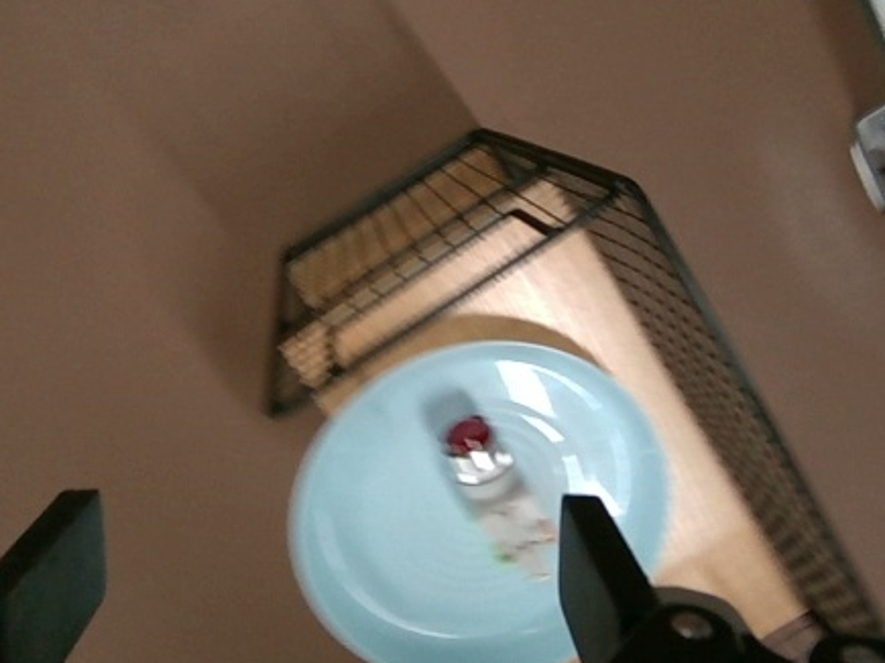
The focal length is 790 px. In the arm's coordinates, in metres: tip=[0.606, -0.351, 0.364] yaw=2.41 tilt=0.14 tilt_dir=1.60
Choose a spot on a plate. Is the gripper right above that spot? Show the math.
Plate: pixel (399, 572)
Going straight down, the gripper lands at: (312, 233)
Offset right in the image ≈ 0.038 m
Offset up in the image ≈ -0.149 m
Image right, in the arm's axes = (cos(yaw), sin(yaw)) = (cos(2.41), sin(2.41)) = (-0.744, 0.668)
Image up, in the arm's axes = (-sin(yaw), cos(yaw)) = (-0.668, -0.744)
Move = offset right × image right + offset up × image up = 0.038 × (-0.744, 0.668) + (-0.149) × (-0.668, -0.744) = (0.071, 0.136) m
Goal = tip + move = (0.606, -0.351) + (0.071, 0.136) = (0.677, -0.215) m
Distance to move = √(0.071² + 0.136²) = 0.153 m
Lined up (within 0.02 m)? 0.153 ≥ 0.02, so no
